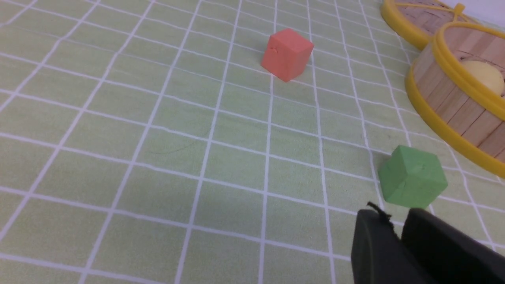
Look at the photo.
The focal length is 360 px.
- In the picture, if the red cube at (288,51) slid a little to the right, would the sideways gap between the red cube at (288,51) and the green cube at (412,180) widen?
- no
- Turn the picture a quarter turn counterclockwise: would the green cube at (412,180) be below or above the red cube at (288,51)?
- above
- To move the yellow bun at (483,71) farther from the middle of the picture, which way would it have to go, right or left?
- right
